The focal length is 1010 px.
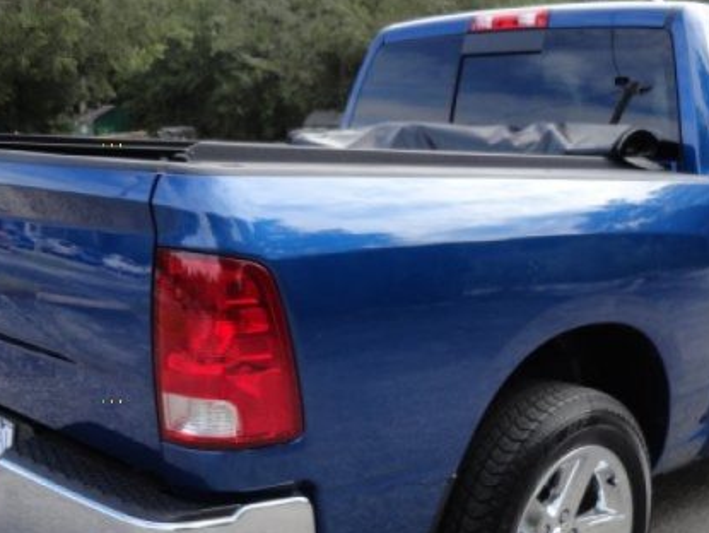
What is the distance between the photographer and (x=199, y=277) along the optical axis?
204cm

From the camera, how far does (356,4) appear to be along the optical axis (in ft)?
118

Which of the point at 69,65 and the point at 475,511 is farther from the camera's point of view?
the point at 69,65

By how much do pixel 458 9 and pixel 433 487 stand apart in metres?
29.7

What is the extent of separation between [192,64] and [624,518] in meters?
49.4

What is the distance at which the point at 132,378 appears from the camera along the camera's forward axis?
2180 mm

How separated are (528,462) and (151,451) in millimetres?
918

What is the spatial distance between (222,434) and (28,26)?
37683 mm

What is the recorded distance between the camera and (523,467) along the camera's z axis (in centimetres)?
248

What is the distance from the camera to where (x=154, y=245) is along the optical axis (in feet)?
6.87

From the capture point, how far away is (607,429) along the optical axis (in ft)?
8.84

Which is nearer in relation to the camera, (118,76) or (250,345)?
(250,345)

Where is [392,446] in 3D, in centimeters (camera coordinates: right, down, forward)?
(9, 41, 226)

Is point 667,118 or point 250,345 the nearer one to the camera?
point 250,345

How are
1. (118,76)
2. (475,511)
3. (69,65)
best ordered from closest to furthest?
1. (475,511)
2. (69,65)
3. (118,76)

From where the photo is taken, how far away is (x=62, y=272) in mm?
2309

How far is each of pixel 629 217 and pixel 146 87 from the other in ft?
174

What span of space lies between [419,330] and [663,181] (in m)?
1.16

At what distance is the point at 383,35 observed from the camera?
4.54 metres

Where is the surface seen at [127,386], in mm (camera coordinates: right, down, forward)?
(-482, 259, 2202)

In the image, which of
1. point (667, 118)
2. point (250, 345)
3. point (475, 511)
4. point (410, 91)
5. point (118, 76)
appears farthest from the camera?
point (118, 76)

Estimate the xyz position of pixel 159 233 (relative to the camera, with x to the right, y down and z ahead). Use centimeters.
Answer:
(-39, -7, 208)

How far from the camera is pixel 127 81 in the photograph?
53883mm
